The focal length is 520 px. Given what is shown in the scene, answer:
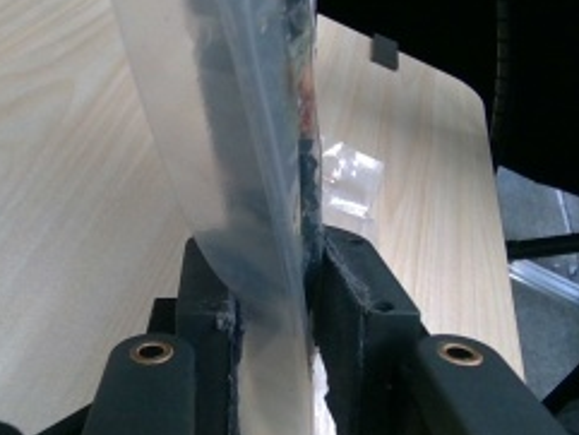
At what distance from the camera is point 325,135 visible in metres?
0.29

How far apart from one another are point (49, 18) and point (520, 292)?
4.910ft

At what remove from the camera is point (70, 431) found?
0.06 meters

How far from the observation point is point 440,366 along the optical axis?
2.64 inches

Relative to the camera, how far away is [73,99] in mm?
232

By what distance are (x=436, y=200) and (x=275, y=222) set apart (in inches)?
9.03

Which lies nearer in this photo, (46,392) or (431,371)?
(431,371)

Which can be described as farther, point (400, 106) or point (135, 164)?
point (400, 106)

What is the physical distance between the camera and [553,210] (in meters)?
1.84

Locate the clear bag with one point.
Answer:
[248,167]

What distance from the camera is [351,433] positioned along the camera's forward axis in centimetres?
7.8

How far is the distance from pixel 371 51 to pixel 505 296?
0.21 meters

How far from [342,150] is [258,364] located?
0.21 metres

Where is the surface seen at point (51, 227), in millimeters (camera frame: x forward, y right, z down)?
(182, -87, 3)

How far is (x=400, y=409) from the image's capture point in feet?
0.24

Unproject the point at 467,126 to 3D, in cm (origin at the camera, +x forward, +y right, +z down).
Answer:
(37.2, 11.9, -6.2)

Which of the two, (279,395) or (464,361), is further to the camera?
(279,395)

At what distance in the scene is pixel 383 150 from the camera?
30.8 centimetres
